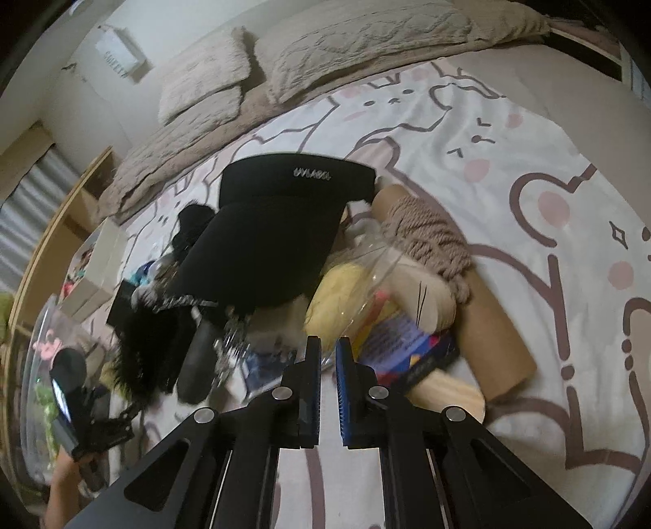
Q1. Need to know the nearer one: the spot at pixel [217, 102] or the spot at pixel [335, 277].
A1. It's the spot at pixel [335, 277].

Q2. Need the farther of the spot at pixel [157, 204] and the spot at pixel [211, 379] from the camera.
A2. The spot at pixel [157, 204], I'd say.

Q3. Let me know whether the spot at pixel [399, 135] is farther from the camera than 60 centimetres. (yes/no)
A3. No

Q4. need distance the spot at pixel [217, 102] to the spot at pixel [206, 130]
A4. About 11 centimetres, straight-line.

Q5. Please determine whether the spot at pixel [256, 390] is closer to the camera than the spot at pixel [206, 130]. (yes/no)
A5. Yes

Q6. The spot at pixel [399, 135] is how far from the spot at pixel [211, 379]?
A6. Approximately 39 centimetres.

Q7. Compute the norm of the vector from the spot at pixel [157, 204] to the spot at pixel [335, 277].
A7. I get 77 centimetres.

